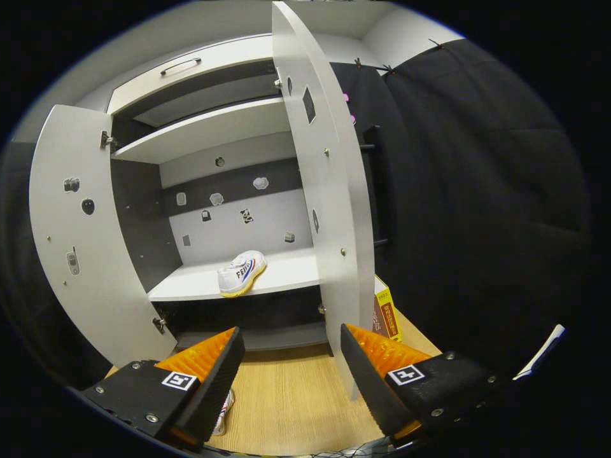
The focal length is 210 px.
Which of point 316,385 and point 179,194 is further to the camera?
point 179,194

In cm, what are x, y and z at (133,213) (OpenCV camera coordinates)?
(-50.7, -5.8, 43.7)

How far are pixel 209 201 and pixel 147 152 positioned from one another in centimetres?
30.1

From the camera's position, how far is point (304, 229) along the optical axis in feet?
2.34

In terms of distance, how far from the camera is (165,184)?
1.990 ft

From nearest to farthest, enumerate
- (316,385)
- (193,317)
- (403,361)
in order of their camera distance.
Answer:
(403,361) → (316,385) → (193,317)

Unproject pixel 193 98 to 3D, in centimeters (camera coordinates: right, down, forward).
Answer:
(-34.4, -48.9, 44.5)

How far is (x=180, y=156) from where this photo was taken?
0.59m

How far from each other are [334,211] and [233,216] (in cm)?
55.2

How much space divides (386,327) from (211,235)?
26.77 inches

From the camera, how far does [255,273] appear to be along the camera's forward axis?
0.48 m

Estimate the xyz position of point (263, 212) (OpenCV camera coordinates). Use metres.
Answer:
(-0.142, -0.066, 0.682)

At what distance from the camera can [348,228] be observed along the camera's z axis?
0.529 feet

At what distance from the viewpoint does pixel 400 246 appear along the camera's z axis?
2.820ft

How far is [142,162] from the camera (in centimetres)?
48.7

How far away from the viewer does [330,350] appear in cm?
56.3

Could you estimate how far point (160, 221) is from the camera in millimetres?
578

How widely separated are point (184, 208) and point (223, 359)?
0.70m

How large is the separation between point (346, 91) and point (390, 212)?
647 millimetres

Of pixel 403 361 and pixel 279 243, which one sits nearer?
pixel 403 361

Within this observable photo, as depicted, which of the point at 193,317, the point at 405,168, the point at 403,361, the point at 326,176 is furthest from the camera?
the point at 405,168

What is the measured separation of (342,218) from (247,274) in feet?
1.10
